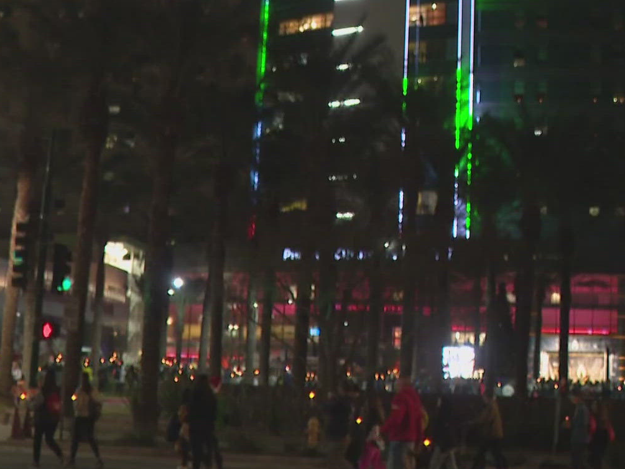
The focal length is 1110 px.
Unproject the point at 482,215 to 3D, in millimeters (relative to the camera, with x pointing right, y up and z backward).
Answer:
(6836, 764, -44507)

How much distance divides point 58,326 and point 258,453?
5.15 meters

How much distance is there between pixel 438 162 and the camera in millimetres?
37760

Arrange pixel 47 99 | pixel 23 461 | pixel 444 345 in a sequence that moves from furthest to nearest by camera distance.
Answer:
pixel 444 345 > pixel 47 99 > pixel 23 461

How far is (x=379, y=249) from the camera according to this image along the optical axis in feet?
111

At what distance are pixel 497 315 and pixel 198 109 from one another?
21.2 meters

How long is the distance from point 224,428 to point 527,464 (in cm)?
962

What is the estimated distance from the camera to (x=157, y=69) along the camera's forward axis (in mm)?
29820

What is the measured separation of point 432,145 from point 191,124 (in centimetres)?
843

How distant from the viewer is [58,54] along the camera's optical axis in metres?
30.0

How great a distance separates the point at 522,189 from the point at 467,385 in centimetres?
1155

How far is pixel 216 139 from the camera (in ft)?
116

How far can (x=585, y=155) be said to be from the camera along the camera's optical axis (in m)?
41.5

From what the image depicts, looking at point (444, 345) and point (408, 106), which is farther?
point (444, 345)

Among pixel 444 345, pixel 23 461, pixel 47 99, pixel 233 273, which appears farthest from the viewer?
pixel 444 345

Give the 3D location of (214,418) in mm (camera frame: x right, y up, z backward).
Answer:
(-1549, -2930, -17748)

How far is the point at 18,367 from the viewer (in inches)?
1792

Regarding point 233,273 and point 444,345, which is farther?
point 444,345

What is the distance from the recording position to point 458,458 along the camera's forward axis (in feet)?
75.9

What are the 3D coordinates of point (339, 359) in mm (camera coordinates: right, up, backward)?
(898, -4071, -36312)

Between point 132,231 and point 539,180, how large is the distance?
727 inches

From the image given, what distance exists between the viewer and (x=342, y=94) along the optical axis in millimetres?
35821

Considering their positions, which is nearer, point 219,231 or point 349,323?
point 219,231
